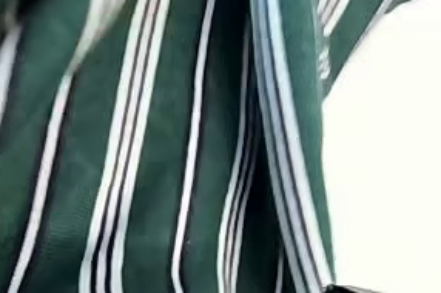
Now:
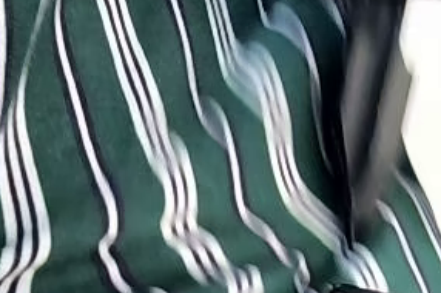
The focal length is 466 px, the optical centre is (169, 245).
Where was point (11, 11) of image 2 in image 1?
moved
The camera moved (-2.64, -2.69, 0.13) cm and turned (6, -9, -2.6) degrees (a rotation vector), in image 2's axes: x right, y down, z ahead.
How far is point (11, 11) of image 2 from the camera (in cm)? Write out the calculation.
Same point in image 1: it moved, so can't triangulate
Depth ~ 8.5 cm
